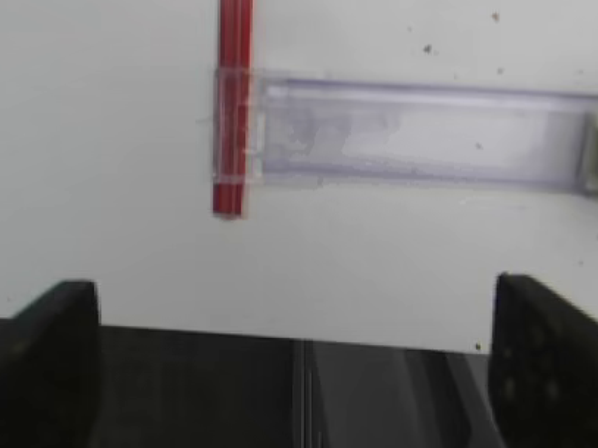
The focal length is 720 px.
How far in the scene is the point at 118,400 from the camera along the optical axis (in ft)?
3.681

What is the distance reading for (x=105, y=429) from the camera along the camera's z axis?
1141 millimetres

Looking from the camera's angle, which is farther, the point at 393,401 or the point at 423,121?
the point at 393,401

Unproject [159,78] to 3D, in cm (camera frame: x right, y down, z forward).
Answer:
(-4.6, -4.8, 23.4)

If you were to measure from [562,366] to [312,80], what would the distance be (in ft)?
0.508

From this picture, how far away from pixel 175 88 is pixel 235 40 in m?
0.026

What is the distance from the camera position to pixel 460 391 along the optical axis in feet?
1.918

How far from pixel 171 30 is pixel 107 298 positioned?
10.1cm

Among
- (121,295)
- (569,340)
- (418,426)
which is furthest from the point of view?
(418,426)

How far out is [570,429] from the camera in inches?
3.70

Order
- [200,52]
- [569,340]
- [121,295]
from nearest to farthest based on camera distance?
[569,340] < [200,52] < [121,295]

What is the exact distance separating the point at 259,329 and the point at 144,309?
42mm

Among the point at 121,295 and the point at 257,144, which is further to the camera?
the point at 121,295

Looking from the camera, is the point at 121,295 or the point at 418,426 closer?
the point at 121,295

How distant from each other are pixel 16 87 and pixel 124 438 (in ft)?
3.280

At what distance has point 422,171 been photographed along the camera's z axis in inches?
9.58

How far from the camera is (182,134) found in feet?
0.790

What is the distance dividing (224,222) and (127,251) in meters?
0.037

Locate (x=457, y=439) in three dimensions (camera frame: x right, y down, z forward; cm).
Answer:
(12.2, 16.5, 57.6)

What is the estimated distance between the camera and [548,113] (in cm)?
23.5

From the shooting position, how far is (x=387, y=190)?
247mm

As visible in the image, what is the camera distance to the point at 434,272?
25.8 centimetres

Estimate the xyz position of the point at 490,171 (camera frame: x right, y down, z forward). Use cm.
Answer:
(6.4, -1.8, 24.3)
